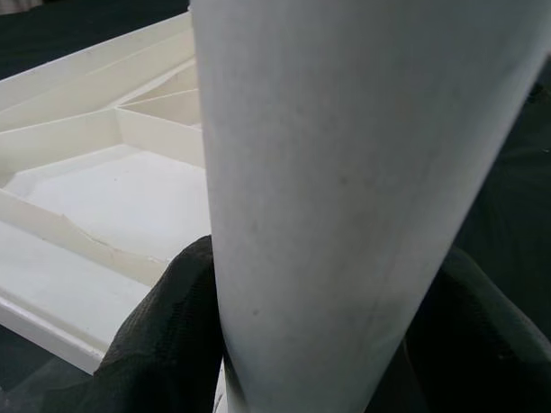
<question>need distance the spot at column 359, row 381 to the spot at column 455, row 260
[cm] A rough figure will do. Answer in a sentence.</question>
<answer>The distance is about 3 centimetres.</answer>
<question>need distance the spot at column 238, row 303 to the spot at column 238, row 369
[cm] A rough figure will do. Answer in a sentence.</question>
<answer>The distance is about 2 centimetres.</answer>
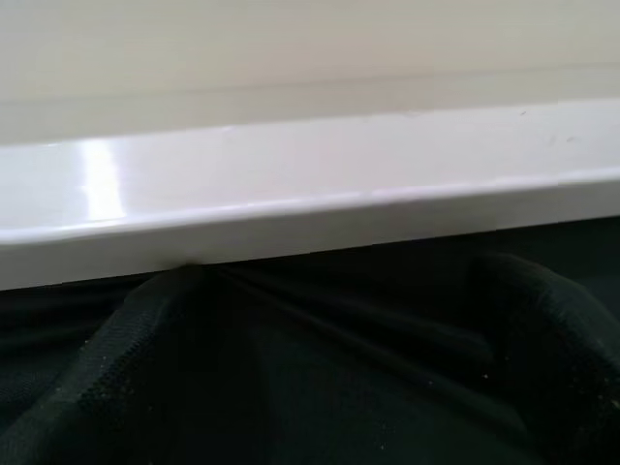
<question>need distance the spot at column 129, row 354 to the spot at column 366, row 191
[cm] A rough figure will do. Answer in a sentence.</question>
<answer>The distance is about 5 centimetres.</answer>
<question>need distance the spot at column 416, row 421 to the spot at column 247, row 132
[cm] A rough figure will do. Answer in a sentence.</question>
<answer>The distance is about 8 centimetres.</answer>
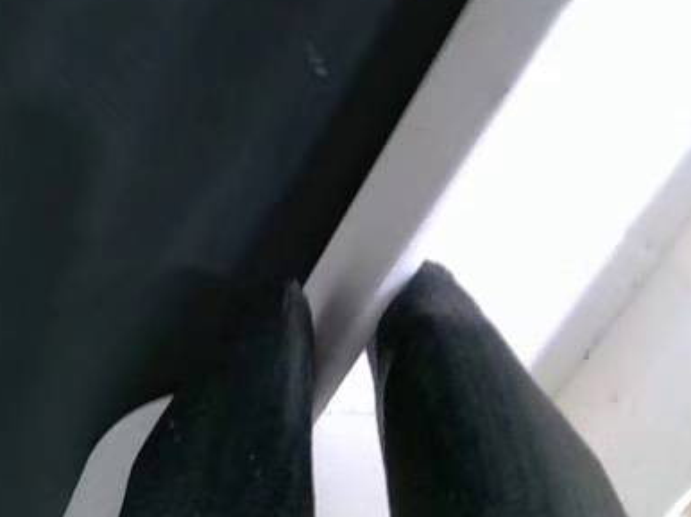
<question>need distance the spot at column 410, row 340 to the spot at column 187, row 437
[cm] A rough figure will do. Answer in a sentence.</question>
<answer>The distance is about 3 centimetres.</answer>
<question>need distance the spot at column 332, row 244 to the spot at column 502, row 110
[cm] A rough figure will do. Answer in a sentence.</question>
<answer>The distance is about 4 centimetres.</answer>
